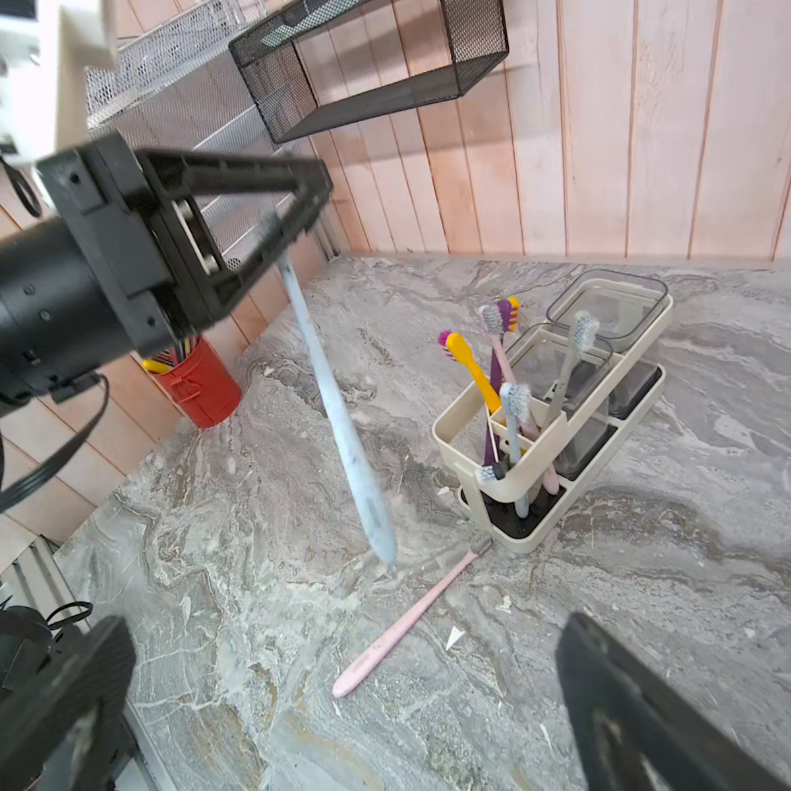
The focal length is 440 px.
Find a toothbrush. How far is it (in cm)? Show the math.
Pixel: (357, 671)
Edge pixels: (333, 695), (490, 538)
Size in the image = sqrt((490 - 333)^2 + (695 - 538)^2) = 222 px
True size: about 18.7 cm
Distance = focal length * true size / size in the image = 440 * 18.7 / 222 = 37.1 cm
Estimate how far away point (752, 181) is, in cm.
47.7
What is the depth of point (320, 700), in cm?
38.3
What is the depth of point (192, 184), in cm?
16.8
